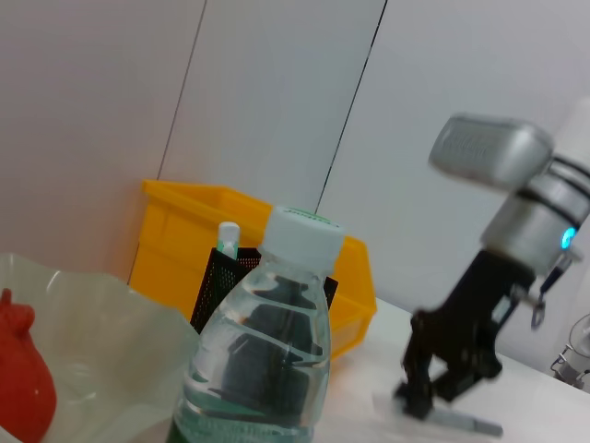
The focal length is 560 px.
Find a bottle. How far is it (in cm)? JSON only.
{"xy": [254, 387], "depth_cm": 21.4}
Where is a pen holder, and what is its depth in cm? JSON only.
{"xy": [224, 272], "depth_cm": 40.5}
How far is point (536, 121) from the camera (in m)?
0.80
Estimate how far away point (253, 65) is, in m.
0.65
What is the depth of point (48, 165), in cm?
45.0
